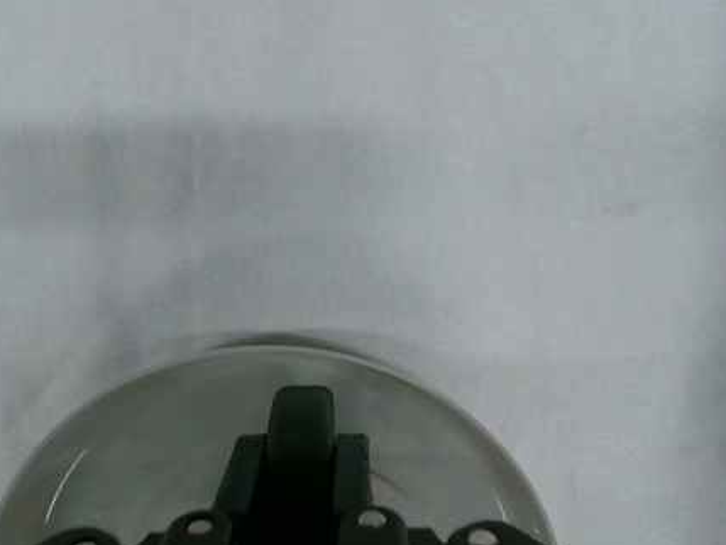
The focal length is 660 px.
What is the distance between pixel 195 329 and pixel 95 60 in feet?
0.282

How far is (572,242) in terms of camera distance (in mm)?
202

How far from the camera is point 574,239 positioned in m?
0.201

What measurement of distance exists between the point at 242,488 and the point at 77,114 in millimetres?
121

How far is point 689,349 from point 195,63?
0.577 feet

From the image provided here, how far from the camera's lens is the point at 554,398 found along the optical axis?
0.213 meters

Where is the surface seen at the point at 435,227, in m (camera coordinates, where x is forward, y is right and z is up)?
(0.199, 0.022, 0.014)

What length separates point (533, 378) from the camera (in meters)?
0.211

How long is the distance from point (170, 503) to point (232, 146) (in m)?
0.117

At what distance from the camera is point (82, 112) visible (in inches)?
7.41

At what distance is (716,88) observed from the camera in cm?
19.2

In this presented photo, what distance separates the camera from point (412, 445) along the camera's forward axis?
21.2 centimetres

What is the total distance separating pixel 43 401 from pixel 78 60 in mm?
108

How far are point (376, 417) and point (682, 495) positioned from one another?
10.6 centimetres

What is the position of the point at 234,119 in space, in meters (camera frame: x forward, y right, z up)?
(0.190, -0.038, 0.045)

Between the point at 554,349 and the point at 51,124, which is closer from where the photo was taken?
the point at 51,124

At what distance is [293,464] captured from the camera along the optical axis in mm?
151

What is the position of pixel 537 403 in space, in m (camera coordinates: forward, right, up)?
(0.213, 0.055, -0.042)

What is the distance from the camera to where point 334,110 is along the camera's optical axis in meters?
0.190

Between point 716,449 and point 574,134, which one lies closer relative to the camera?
point 574,134
